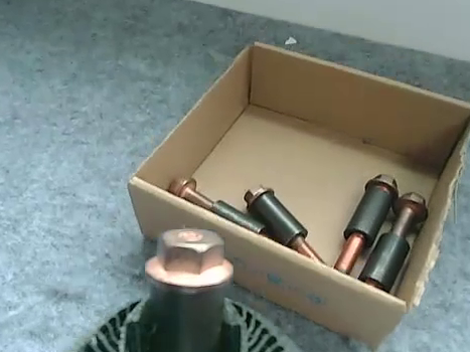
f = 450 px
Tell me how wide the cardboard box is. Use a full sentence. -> The span of the cardboard box from edge to edge is 15.7 centimeters.
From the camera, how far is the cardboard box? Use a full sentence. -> The photo places the cardboard box at a depth of 33.6 centimeters.
